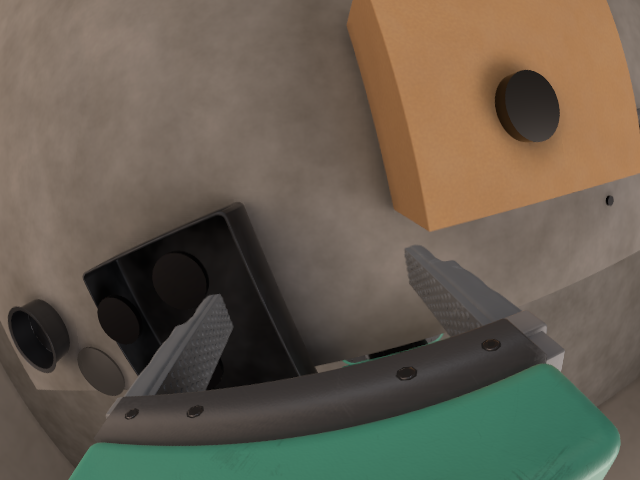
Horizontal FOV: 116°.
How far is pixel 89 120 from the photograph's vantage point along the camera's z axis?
542 mm

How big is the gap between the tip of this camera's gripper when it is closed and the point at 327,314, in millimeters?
490

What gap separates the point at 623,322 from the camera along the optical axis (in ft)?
5.245

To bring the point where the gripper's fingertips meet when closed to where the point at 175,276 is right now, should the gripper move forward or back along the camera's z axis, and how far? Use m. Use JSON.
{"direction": "forward", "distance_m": 0.296}

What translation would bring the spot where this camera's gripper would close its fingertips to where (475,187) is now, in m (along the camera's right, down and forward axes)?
(0.217, -0.102, 0.213)

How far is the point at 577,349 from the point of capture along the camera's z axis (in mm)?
1621

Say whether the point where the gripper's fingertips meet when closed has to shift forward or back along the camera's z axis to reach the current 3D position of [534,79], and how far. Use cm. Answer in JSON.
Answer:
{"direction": "forward", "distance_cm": 14.9}

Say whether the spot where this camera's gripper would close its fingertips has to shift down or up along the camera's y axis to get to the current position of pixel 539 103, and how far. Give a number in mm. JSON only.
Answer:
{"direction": "up", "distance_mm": 220}

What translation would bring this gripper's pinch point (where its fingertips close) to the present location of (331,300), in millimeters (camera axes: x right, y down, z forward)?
(27, 96, 465)

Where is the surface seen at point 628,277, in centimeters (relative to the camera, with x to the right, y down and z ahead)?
(222.4, 27.0, 150.5)

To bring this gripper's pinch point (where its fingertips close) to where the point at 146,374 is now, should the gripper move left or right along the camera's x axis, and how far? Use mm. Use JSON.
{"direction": "left", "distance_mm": 65}

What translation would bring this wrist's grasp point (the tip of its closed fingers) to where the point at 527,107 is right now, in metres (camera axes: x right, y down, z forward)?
(0.286, -0.210, 0.159)

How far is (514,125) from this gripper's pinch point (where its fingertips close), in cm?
35.9

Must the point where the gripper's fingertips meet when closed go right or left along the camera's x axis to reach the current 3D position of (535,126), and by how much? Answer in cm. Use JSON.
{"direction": "right", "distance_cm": 30.0}

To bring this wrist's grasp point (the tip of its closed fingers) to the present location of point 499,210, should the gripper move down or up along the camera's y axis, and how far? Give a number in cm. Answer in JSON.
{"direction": "up", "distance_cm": 7.2}

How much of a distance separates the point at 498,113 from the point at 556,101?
0.102 metres

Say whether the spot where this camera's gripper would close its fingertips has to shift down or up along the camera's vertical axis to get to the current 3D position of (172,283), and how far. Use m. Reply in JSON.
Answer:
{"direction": "down", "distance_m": 0.042}

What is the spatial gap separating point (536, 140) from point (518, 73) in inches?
3.78

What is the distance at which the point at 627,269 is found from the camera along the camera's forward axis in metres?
1.489
